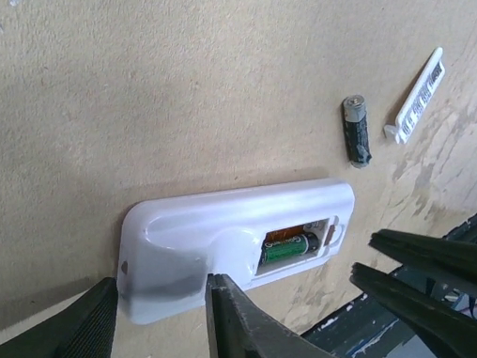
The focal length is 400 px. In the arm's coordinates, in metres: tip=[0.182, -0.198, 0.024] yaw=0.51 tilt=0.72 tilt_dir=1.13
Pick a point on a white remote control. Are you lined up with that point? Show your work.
White remote control: pixel (207, 234)
Where the gripper would land if it went straight down: (166, 280)
Offset right in the image ≈ 0.017 m
Offset up in the image ≈ 0.014 m
Image right, in the arm's axes = (cos(yaw), sin(yaw)) = (cos(0.51), sin(0.51)) = (0.873, 0.488)
Image up, in the arm's axes = (-sin(yaw), cos(yaw)) = (-0.488, 0.873)
Move = offset right × image right + offset up × image up = 0.017 × (0.873, 0.488) + 0.014 × (-0.488, 0.873) = (0.008, 0.021) m
New position = tip + move = (0.182, -0.198) + (0.008, 0.021) = (0.190, -0.177) m
Length of the move = √(0.008² + 0.021²) = 0.022 m
Lined up (within 0.02 m)? 0.022 ≥ 0.02, so no
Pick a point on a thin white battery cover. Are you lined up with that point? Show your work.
Thin white battery cover: pixel (415, 96)
Where the gripper would land if it went straight down: (166, 280)
Offset right in the image ≈ 0.177 m
Offset up in the image ≈ 0.050 m
Image right, in the arm's axes = (cos(yaw), sin(yaw)) = (cos(0.51), sin(0.51)) = (0.873, 0.488)
Image up, in the arm's axes = (-sin(yaw), cos(yaw)) = (-0.488, 0.873)
Move = offset right × image right + offset up × image up = 0.177 × (0.873, 0.488) + 0.050 × (-0.488, 0.873) = (0.130, 0.130) m
New position = tip + move = (0.182, -0.198) + (0.130, 0.130) = (0.312, -0.068) m
Length of the move = √(0.130² + 0.130²) = 0.184 m
Lined up (within 0.02 m)? 0.184 ≥ 0.02, so no
